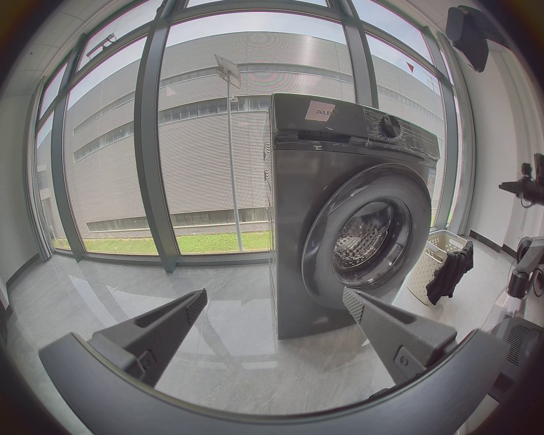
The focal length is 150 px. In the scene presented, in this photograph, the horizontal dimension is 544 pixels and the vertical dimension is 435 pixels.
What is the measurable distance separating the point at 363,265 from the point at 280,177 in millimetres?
460

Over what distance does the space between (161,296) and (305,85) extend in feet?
5.322

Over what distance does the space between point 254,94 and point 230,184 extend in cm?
60.0

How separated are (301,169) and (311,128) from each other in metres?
0.085

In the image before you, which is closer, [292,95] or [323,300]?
[292,95]

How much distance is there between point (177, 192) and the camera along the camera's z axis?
910mm

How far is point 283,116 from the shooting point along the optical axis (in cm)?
24.9

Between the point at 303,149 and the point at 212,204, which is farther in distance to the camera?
the point at 212,204

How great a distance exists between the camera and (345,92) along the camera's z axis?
77.0 centimetres

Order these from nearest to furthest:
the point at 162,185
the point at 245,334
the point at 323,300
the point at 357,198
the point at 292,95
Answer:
the point at 292,95
the point at 357,198
the point at 323,300
the point at 245,334
the point at 162,185

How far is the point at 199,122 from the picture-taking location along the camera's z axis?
0.779 meters

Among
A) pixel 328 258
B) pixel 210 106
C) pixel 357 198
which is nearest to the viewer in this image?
pixel 357 198

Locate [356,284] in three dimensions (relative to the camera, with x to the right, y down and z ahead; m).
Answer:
(0.287, 0.228, 0.430)

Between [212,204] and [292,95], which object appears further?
[212,204]

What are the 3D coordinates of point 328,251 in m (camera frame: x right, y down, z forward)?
(0.137, 0.082, 0.336)

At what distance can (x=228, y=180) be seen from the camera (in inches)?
36.47

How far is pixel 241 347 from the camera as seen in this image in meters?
0.489

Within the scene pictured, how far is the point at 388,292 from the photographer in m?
0.490

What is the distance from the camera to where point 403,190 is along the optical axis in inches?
12.94

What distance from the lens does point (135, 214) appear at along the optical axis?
2.998 ft

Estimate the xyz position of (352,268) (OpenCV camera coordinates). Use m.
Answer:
(0.295, 0.189, 0.482)

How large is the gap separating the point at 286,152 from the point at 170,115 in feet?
3.274

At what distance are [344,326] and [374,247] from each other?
39.0 cm
